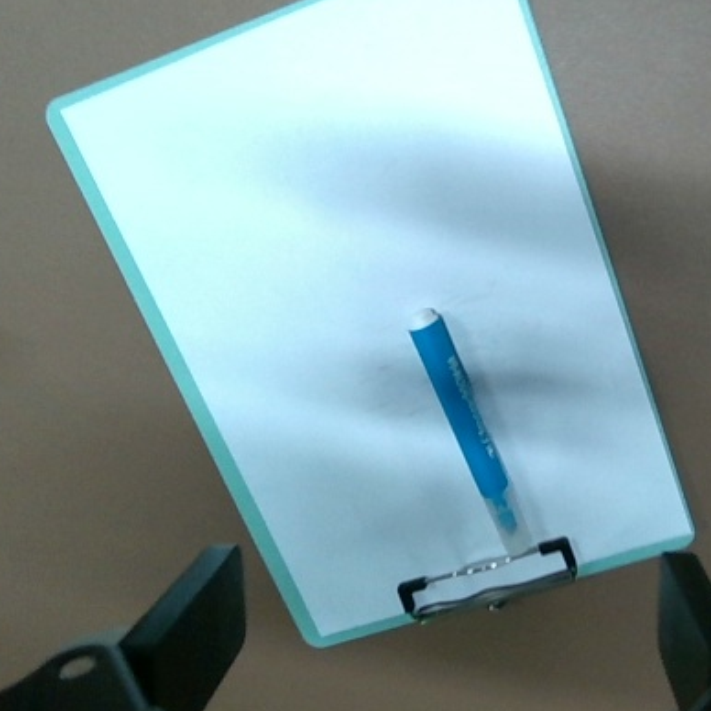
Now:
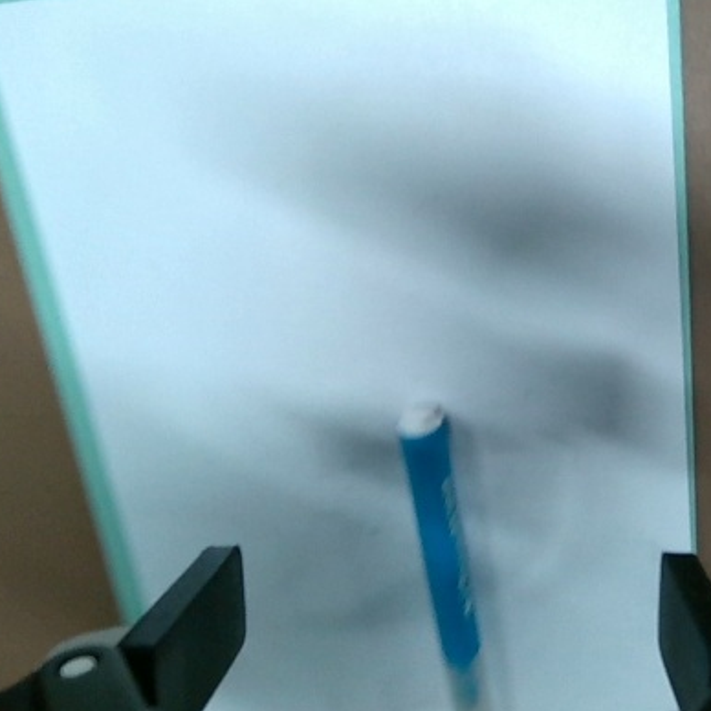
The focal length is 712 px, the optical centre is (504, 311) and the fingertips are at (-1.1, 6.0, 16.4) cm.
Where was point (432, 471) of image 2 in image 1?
[439, 353]
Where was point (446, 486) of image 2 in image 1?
[452, 361]
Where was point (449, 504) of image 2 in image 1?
[457, 375]
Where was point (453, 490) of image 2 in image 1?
[459, 364]
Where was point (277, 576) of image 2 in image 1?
[356, 485]
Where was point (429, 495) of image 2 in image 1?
[440, 371]
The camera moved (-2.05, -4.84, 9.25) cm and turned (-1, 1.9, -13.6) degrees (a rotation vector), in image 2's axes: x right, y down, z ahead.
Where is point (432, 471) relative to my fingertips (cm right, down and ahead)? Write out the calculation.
Match in image 1: (439, 353)
Lens distortion: small
Without the rotation = (439, 353) rotated by (1, -1.9, 13.6) degrees = (409, 321)
Shift in y = 321 − 471 = -150 px
Pixels from centre = 321 − 311 = 10 px
Depth = (focal length × move down − pixels from centre × move ahead) ÷ shift = (712 × (-4.84) − 10 × 9.25) ÷ (-150) = (-3446.08 − 92.5) ÷ (-150) = -3538.58 ÷ (-150) = 23.6 cm
Right of the camera = (x − centre x) × depth ÷ focal length = (432 − 504) × 23.6 ÷ 712 = -2.4 cm
Down from the camera = (y − centre y) × depth ÷ focal length = (471 − 311) × 23.6 ÷ 712 = 5.3 cm
Offset = (right, down, depth) − fingertips = (-2.4, 5.3, 23.6) − (-1.1, 6.0, 16.4) = (-1.3, -0.7, 7.2) cm
Between the fingers? no
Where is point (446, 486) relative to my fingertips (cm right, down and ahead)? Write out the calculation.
Match in image 1: (452, 361)
Lens distortion: small
Without the rotation = (452, 361) rotated by (1, -1.9, 13.6) degrees = (420, 332)
Shift in y = 332 − 486 = -154 px
Pixels from centre = 332 − 311 = 21 px
Depth = (focal length × move down − pixels from centre × move ahead) ÷ shift = (712 × (-4.84) − 21 × 9.25) ÷ (-154) = (-3446.08 − 194.25) ÷ (-154) = -3640.33 ÷ (-154) = 23.6 cm
Right of the camera = (x − centre x) × depth ÷ focal length = (446 − 504) × 23.6 ÷ 712 = -1.9 cm
Down from the camera = (y − centre y) × depth ÷ focal length = (486 − 311) × 23.6 ÷ 712 = 5.8 cm
Offset = (right, down, depth) − fingertips = (-1.9, 5.8, 23.6) − (-1.1, 6.0, 16.4) = (-0.8, -0.2, 7.2) cm
Between the fingers? no
